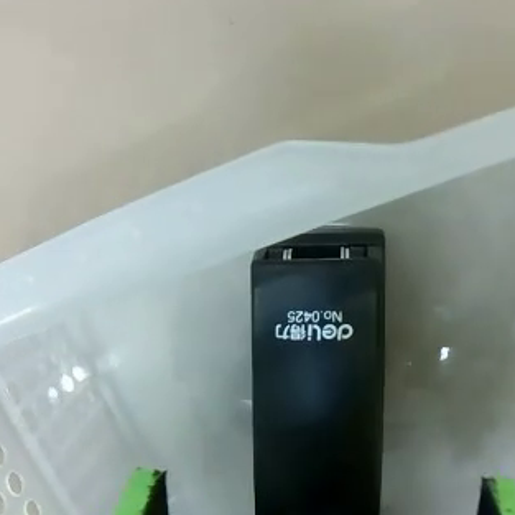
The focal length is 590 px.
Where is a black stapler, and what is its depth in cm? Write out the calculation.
Position in the image: (318, 445)
Endpoints: (254, 453), (382, 453)
Size in the image = 382 - 254 = 128 px
True size ~ 2.7 cm
Distance from the camera = focal length * true size / size in the image = 590 * 2.7 / 128 = 12.4 cm
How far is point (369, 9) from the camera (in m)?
0.139
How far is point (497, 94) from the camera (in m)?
0.142
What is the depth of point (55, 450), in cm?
19.0
